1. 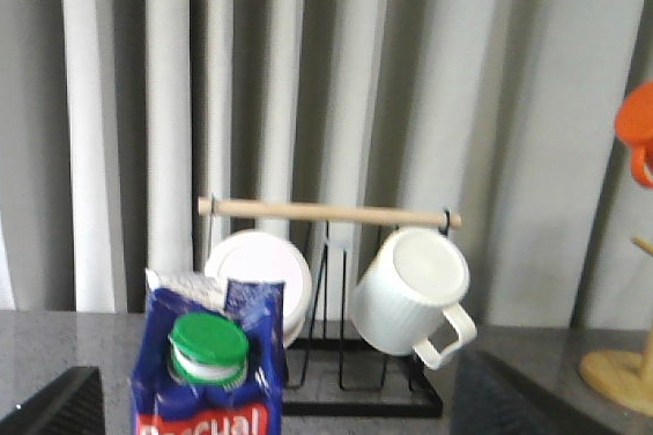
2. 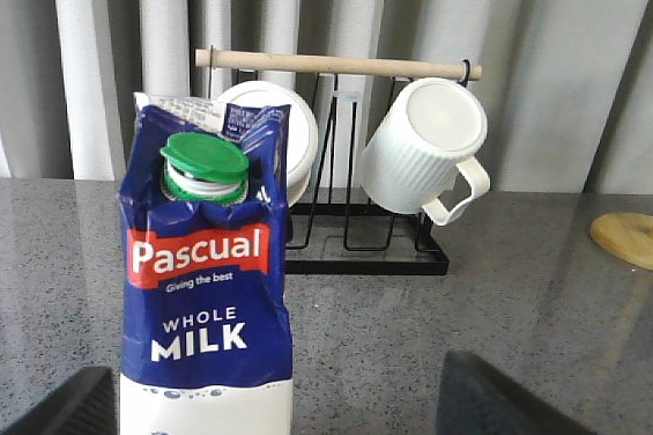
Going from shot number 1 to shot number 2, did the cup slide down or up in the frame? up
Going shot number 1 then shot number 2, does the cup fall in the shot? no
